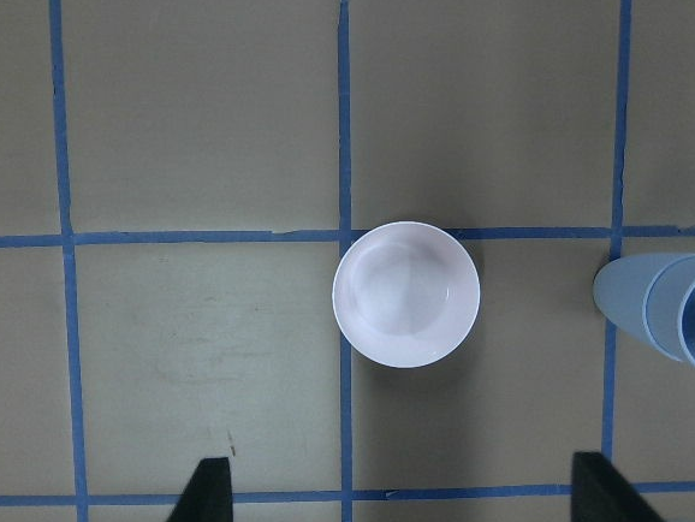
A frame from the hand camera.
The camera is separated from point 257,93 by 48 cm.
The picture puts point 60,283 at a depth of 49 cm.
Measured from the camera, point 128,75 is 47 cm away.
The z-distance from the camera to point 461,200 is 49 cm.
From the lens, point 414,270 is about 49 cm away.
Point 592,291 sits 50 cm from the camera.
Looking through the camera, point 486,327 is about 50 cm away.
